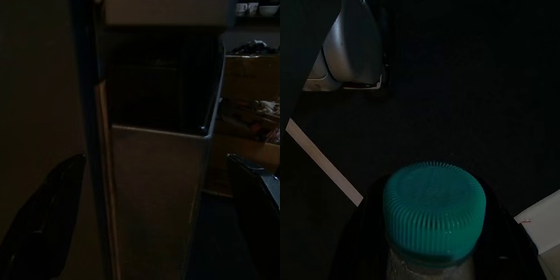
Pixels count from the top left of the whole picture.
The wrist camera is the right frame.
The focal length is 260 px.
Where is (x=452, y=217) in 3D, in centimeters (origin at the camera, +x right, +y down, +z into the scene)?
(0.8, 1.9, 6.4)

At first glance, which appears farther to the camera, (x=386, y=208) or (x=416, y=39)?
(x=416, y=39)

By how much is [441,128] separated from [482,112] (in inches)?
3.81

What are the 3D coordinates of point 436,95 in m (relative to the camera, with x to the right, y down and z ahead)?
(0.036, -0.098, 0.567)

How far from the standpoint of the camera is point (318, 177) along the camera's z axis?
596 millimetres

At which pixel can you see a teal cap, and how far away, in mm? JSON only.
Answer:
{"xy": [434, 209], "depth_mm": 64}

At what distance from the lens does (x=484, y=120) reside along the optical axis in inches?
23.11

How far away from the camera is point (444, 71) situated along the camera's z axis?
0.55 m

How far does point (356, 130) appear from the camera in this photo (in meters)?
0.58

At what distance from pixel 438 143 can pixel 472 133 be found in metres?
0.08

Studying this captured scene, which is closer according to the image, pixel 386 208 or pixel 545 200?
pixel 386 208

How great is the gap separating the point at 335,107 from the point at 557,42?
0.49 metres

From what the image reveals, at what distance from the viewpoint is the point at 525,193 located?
0.64 meters

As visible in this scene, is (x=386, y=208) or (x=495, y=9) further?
(x=495, y=9)

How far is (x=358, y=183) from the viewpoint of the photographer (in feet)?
2.03

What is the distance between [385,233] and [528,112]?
0.58 metres

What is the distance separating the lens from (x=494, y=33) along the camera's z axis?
0.54m

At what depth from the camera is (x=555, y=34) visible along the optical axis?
0.54 meters
